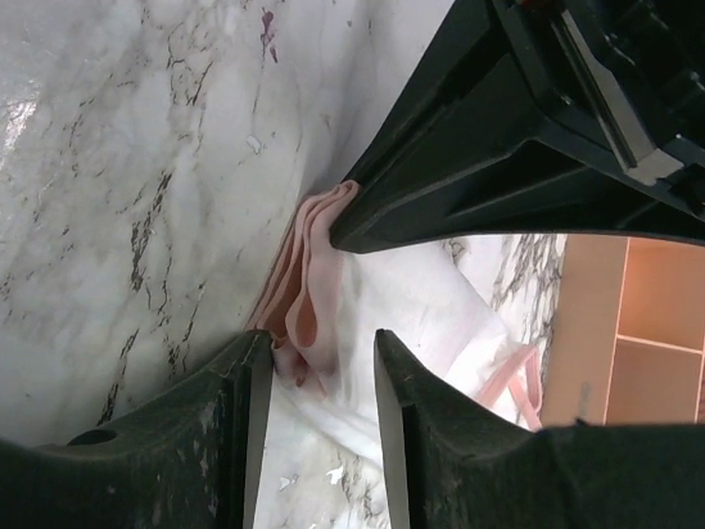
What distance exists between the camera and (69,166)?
4.29 inches

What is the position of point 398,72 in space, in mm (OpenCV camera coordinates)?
(18, -76, 202)

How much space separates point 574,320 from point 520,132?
30.3 centimetres

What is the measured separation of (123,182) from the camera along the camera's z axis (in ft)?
0.388

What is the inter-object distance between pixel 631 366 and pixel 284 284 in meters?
0.341

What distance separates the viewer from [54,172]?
10.6cm

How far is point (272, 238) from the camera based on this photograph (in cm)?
15.6

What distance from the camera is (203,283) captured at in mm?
137

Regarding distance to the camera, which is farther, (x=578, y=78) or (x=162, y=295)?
(x=162, y=295)

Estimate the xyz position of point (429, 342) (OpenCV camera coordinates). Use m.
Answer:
(0.032, 0.032, 0.209)

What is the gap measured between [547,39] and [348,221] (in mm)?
73

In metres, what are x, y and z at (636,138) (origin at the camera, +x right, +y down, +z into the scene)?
(0.049, -0.022, 0.089)

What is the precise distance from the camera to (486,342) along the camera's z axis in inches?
10.28

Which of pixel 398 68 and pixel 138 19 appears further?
pixel 398 68

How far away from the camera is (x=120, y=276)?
11.9cm

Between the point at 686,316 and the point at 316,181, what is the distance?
33.8 centimetres

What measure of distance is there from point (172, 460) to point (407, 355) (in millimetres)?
64

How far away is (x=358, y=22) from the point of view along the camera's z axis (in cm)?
18.1

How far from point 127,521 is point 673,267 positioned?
43.0 cm

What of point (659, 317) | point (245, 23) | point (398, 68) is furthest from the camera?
point (659, 317)

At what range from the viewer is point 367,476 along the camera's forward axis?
204 mm

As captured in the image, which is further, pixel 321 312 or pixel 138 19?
pixel 321 312

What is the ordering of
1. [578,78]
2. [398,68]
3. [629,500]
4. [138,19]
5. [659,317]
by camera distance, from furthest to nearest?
[659,317] → [398,68] → [138,19] → [578,78] → [629,500]
